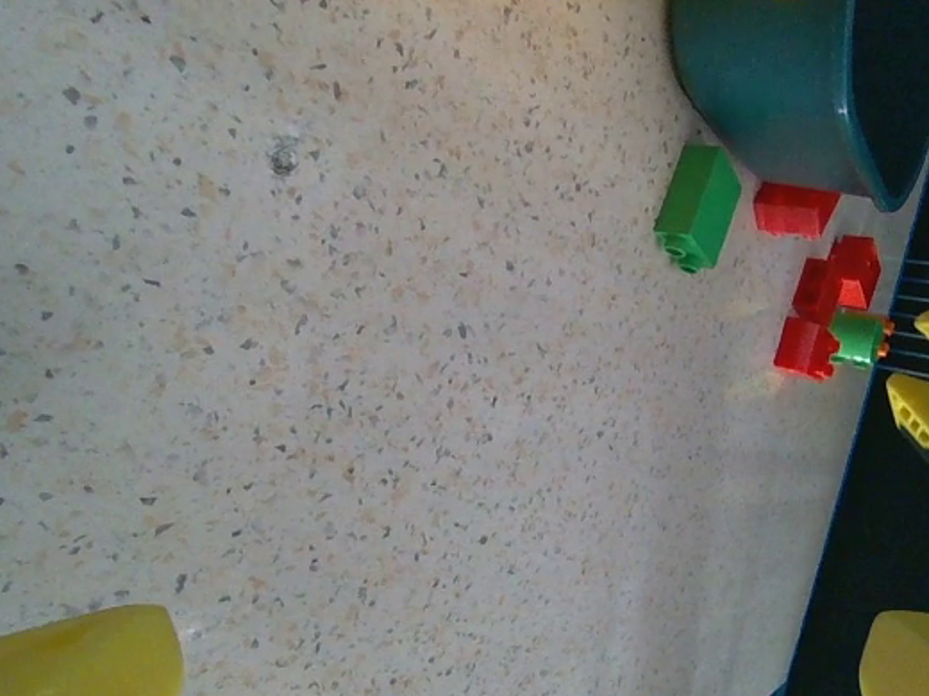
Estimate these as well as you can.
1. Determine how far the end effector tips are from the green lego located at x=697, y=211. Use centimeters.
Around 21.4 cm
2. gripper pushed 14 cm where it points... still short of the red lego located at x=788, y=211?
Yes
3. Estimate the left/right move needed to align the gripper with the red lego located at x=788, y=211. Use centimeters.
Right by 13.0 cm
